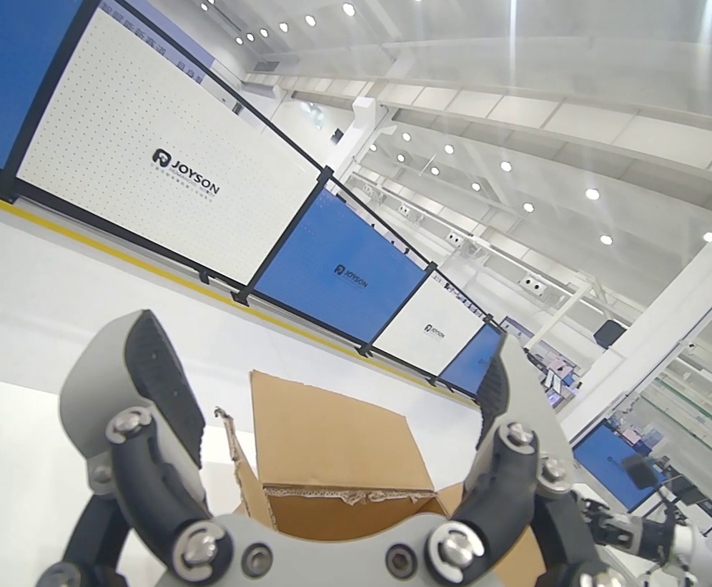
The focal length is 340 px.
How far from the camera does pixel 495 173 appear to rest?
29.572 ft

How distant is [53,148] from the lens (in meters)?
1.63

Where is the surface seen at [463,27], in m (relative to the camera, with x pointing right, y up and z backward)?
(2.199, 5.481, -7.336)

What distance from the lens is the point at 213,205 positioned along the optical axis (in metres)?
2.15

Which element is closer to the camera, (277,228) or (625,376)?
(277,228)

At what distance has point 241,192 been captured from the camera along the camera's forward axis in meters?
2.19

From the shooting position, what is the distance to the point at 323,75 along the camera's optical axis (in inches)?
388.27

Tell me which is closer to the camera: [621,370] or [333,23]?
[621,370]

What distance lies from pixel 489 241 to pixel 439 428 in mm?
7365

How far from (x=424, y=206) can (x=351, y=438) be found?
9.92 m

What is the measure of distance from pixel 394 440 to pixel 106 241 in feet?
7.17

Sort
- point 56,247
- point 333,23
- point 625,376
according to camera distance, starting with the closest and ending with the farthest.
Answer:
point 56,247
point 625,376
point 333,23

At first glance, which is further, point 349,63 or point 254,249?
point 349,63

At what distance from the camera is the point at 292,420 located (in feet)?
1.18

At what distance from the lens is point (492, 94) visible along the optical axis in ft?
26.36

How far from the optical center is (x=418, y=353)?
391.9cm

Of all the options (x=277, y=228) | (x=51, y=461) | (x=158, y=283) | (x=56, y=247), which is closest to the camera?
(x=51, y=461)

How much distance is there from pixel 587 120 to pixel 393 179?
186.39 inches

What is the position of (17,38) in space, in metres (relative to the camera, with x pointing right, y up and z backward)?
(-1.506, 1.151, -1.365)

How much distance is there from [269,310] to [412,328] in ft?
5.16

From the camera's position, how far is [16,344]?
1.00 m

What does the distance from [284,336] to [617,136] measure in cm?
720.9

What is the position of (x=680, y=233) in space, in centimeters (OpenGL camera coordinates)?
(633.1, 118.4, -677.2)
